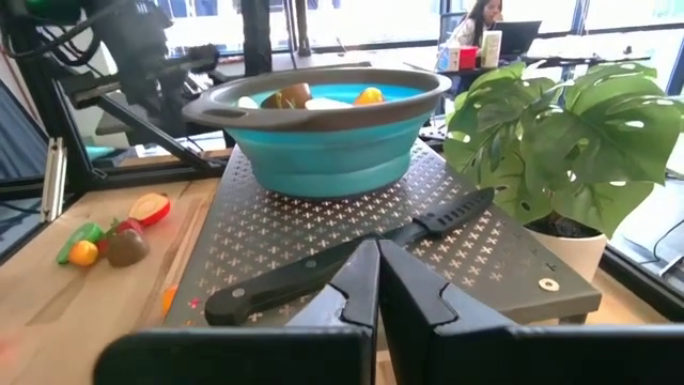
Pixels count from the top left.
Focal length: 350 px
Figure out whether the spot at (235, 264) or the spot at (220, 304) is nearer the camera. Looking at the spot at (220, 304) and the spot at (235, 264), the camera sits closer to the spot at (220, 304).
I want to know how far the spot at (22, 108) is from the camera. Seen from the camera, the spot at (22, 108) lies at a depth of 105.0 inches.
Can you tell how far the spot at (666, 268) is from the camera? The depth at the spot at (666, 268) is 63.5 inches.
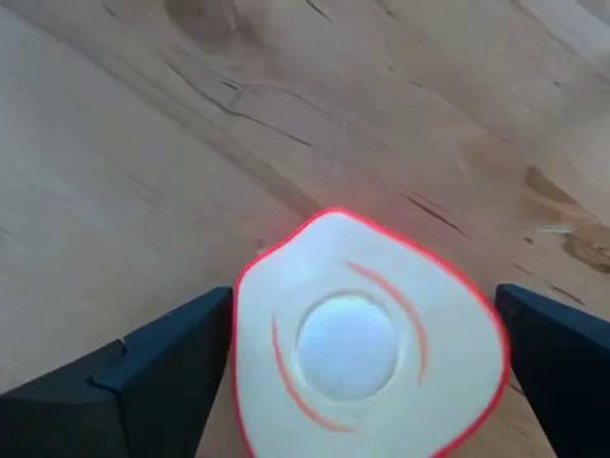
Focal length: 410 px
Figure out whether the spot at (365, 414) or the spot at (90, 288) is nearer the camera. Looking at the spot at (90, 288) and the spot at (365, 414), the camera sits closer to the spot at (365, 414).
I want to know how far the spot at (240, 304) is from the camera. Seen from the camera, the spot at (240, 304) lies at a depth of 3.8 inches.
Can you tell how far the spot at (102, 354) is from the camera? The depth at the spot at (102, 354) is 2.7 inches.
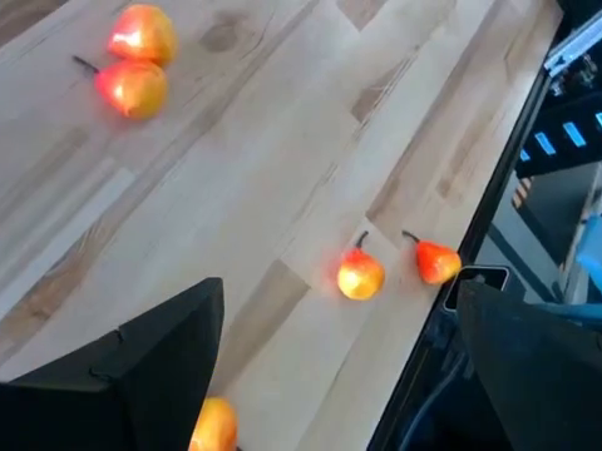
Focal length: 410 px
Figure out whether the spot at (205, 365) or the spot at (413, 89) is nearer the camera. Looking at the spot at (413, 89) and the spot at (205, 365), the camera sits closer to the spot at (205, 365).
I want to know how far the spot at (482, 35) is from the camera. Seen from the camera, the spot at (482, 35) lies at a depth of 16.5 inches.
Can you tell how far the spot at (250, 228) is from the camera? The depth at the spot at (250, 228) is 10.1 inches.
